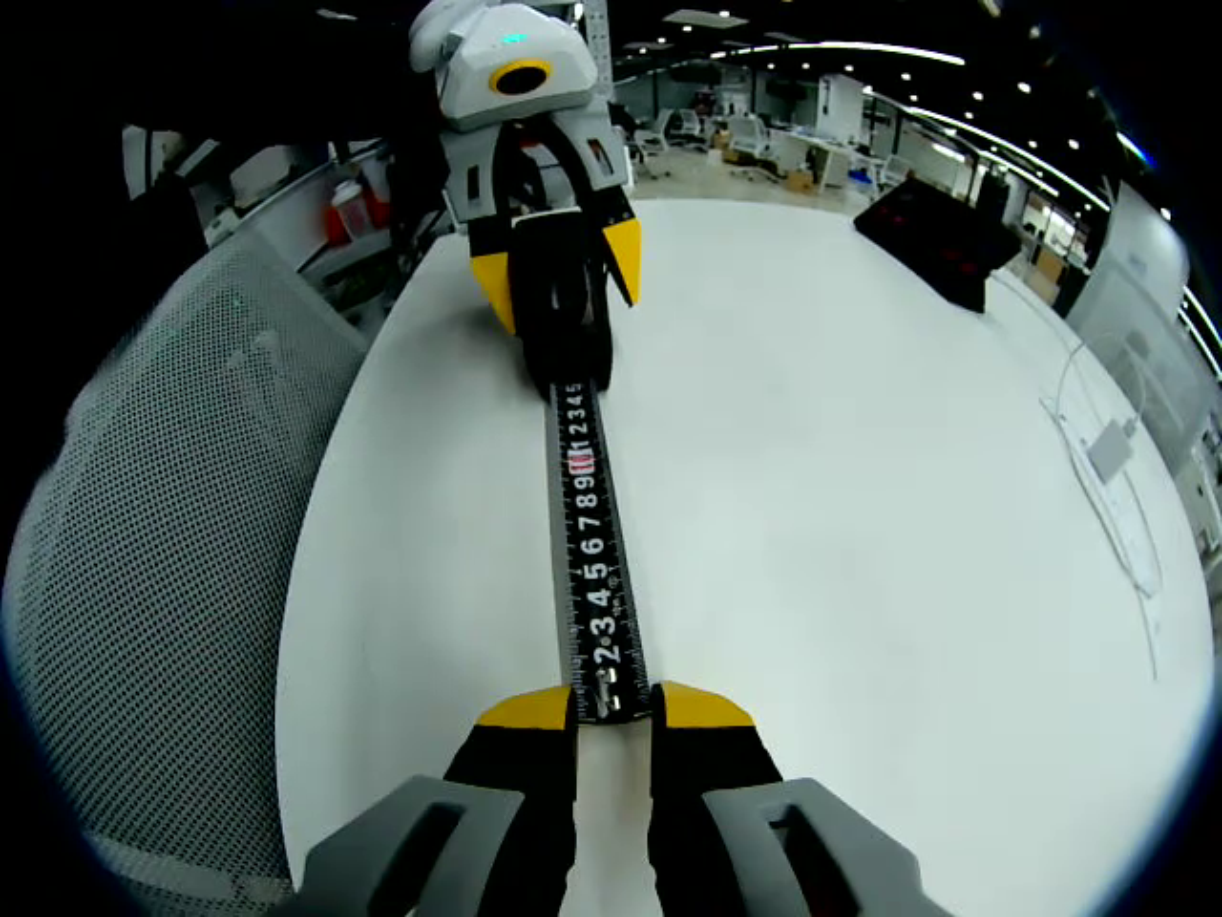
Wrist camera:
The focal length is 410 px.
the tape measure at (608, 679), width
0.024 metres
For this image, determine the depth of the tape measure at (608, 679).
0.116 metres
